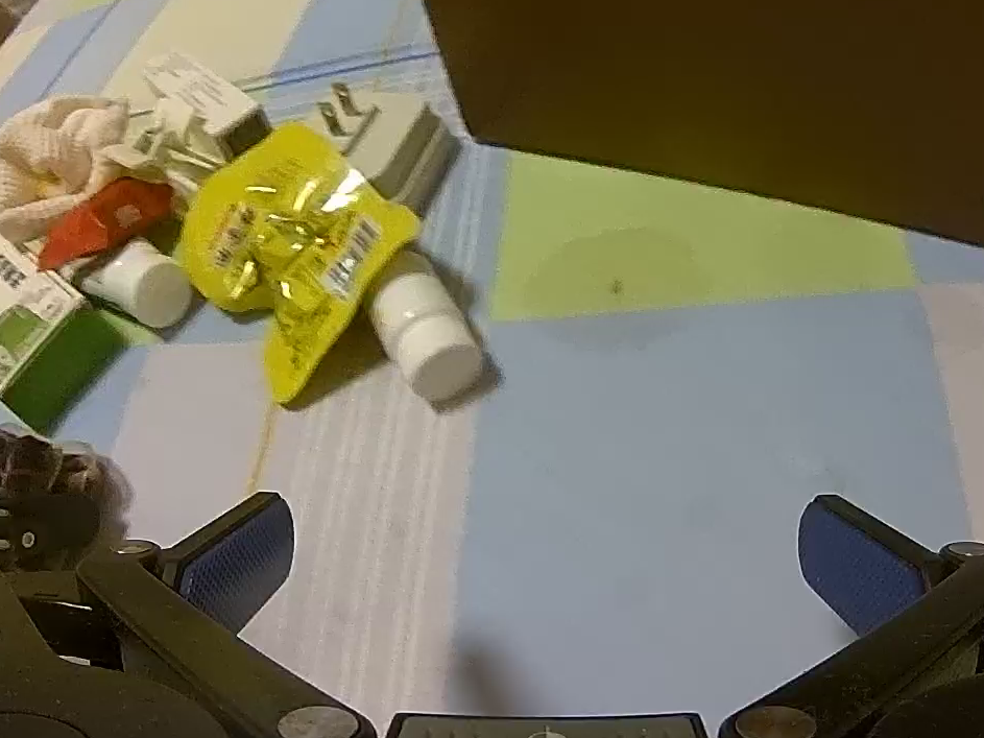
The depth at the yellow snack packet is 0.27 m.
From the image, the width of the yellow snack packet is estimated at 0.07 m.
